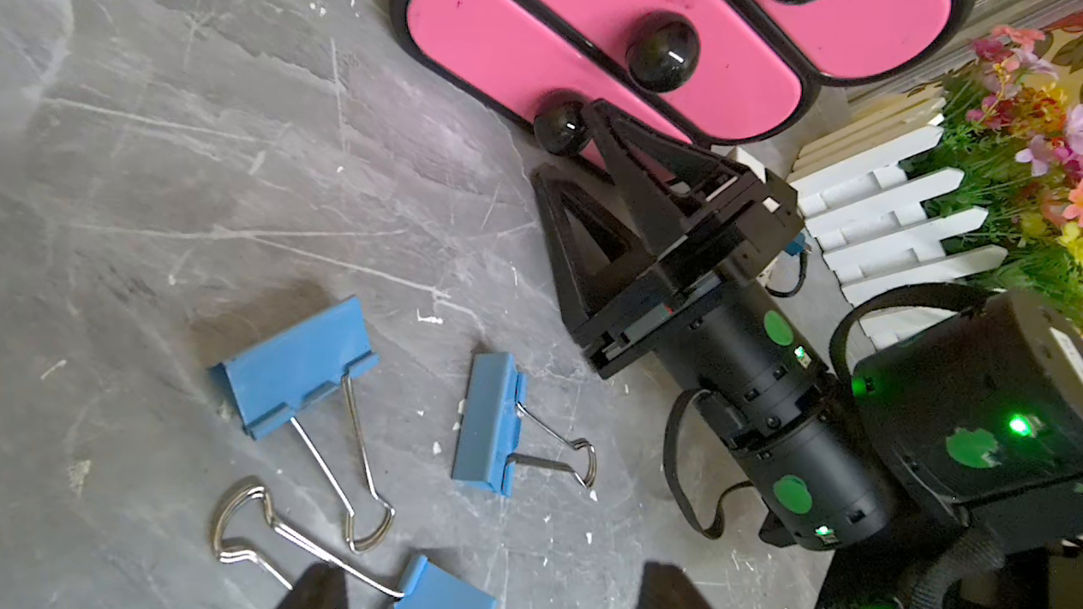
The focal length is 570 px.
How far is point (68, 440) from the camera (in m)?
0.161
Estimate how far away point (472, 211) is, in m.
0.279
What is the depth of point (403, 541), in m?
0.213
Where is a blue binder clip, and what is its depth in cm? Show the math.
Pixel: (311, 360)
Edge pixels: (287, 329), (372, 546)
Span in pixels = √((372 − 287)² + (546 − 329)²) = 233 px
Real span ≈ 8.0 cm
Distance from the camera = focal length × real span ÷ span in pixels = 570 × 8.0 ÷ 233 = 19.6 cm
